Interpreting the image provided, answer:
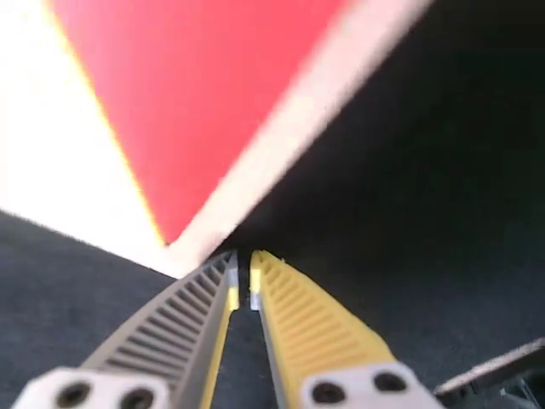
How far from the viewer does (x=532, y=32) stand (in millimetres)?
84

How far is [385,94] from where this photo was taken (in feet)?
0.302

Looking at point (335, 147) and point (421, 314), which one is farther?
point (421, 314)

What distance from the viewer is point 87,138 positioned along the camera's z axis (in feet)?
0.315

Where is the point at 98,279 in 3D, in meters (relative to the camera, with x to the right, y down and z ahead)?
(-0.052, 0.025, 0.123)

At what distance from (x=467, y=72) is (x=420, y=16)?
0.061ft

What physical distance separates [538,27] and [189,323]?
0.337ft

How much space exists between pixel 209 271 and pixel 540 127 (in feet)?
0.312

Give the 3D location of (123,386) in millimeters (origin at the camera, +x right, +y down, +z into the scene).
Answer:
(-25, 33, 69)

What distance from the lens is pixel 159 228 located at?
113 millimetres

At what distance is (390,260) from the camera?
12.6cm

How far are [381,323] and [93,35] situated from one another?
13.0cm

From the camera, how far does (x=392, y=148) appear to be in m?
0.101

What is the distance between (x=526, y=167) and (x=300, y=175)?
2.42 inches

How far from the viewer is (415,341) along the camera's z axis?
153 millimetres

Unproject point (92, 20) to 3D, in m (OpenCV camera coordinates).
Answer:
(-0.035, -0.037, 0.080)

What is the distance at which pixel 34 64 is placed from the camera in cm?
8.5

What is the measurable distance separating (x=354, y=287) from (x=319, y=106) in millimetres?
69

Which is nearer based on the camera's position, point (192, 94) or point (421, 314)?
point (192, 94)

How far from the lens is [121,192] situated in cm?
10.6

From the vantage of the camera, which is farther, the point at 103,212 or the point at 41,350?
the point at 41,350
